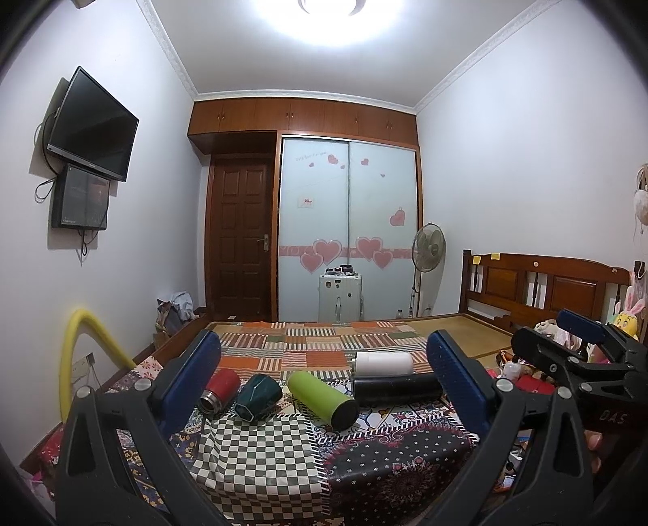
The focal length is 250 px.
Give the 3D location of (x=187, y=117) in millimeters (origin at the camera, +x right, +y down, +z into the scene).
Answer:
(-1415, -1488, 1971)

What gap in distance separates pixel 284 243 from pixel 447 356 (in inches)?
90.35

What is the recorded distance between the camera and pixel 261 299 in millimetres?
2884

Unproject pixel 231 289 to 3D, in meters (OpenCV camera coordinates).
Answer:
(-1.122, 0.348, 2.846)

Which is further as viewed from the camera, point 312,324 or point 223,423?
point 312,324

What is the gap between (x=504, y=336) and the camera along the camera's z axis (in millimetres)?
1168

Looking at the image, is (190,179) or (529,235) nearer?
(529,235)

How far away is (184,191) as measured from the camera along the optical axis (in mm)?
2229

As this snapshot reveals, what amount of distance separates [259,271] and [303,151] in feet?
4.75

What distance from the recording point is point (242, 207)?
9.248 ft

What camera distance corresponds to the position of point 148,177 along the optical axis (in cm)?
146.5

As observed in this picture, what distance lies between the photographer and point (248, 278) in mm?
2865

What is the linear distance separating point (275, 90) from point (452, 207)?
2105mm

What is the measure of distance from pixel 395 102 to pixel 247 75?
161.0 centimetres

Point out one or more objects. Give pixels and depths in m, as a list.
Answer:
- dark green cup [258, 397]: 0.378 m
- bench [259, 465]: 0.256 m
- red flask [217, 391]: 0.383 m
- lime bottle [322, 399]: 0.379 m

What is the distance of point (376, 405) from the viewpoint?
42.4 centimetres

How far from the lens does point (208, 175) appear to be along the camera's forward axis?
2717 mm

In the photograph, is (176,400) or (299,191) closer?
(176,400)
